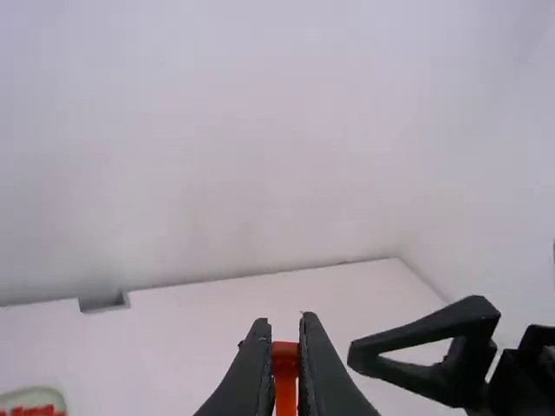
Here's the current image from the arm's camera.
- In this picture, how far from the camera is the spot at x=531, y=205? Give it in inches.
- It's about 30 in away.
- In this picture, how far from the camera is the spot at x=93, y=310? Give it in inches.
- It's about 19 in away.
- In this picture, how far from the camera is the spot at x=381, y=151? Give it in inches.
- It's about 27 in away.
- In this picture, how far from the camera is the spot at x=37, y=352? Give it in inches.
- It's about 16 in away.
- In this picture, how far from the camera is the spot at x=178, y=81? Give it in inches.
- It's about 16 in away.
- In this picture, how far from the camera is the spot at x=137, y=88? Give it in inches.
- It's about 15 in away.
